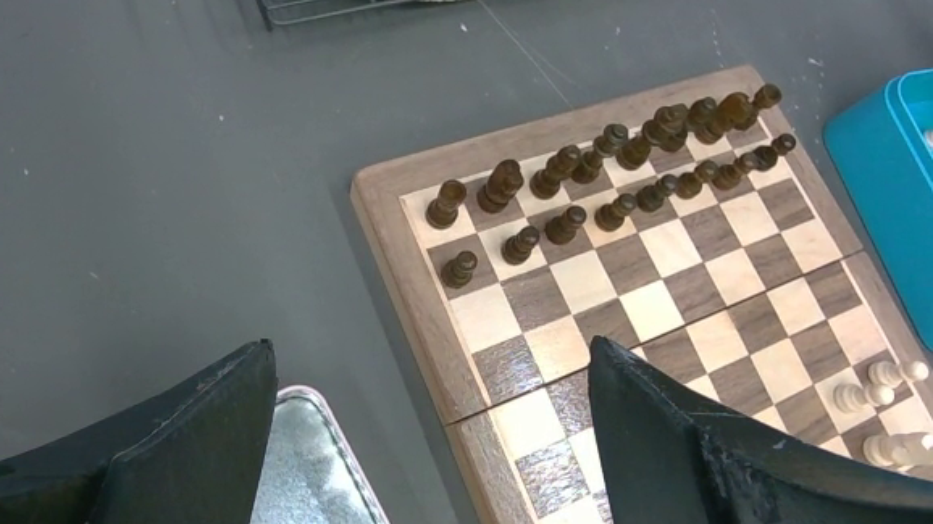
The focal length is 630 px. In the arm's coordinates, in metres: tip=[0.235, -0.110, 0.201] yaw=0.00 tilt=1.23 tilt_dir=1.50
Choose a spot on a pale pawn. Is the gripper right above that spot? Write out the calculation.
Pale pawn: at (909, 450)
Going straight down, the gripper lands at: (360, 437)
Offset right in the image: about 0.282 m
Offset up in the image: about -0.006 m
Image right, in the arm's axes = (cos(yaw), sin(yaw)) = (cos(0.00), sin(0.00)) = (1.000, 0.000)
Image up, in the arm's axes = (-sin(yaw), cos(yaw)) = (0.000, 1.000)
Move = offset right * image right + offset up * image up = 0.282 * (1.000, 0.000) + (-0.006) * (0.000, 1.000) = (0.282, -0.006) m
New position = tip + move = (0.235, -0.110) + (0.282, -0.006) = (0.517, -0.116) m
Length of the move = sqrt(0.282^2 + (-0.006)^2) = 0.282 m
Lined up (within 0.02 m)? 0.282 >= 0.02, so no
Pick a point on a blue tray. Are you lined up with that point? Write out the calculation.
Blue tray: at (877, 144)
Going straight down, the gripper lands at: (360, 437)
Offset right in the image: about 0.330 m
Offset up in the image: about 0.191 m
Image right, in the arm's axes = (cos(yaw), sin(yaw)) = (cos(0.00), sin(0.00)) = (1.000, 0.000)
Image up, in the arm's axes = (-sin(yaw), cos(yaw)) = (0.000, 1.000)
Move = offset right * image right + offset up * image up = 0.330 * (1.000, 0.000) + 0.191 * (0.000, 1.000) = (0.330, 0.191) m
New position = tip + move = (0.235, -0.110) + (0.330, 0.191) = (0.565, 0.081) m
Length of the move = sqrt(0.330^2 + 0.191^2) = 0.381 m
Lined up (within 0.02 m)? 0.381 >= 0.02, so no
